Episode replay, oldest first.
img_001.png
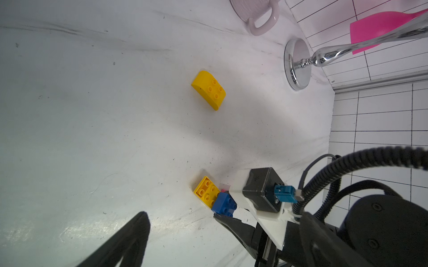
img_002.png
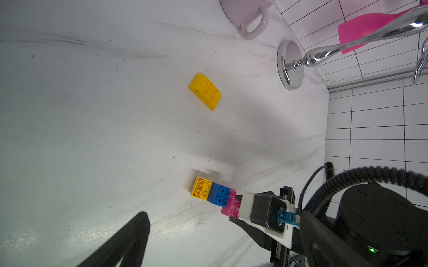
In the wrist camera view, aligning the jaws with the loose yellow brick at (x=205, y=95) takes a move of 2.9 cm left and 2.4 cm up.
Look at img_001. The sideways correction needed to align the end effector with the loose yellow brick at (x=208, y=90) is 2.1 cm left.
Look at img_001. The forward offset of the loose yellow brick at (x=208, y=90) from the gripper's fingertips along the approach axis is 19.4 cm.
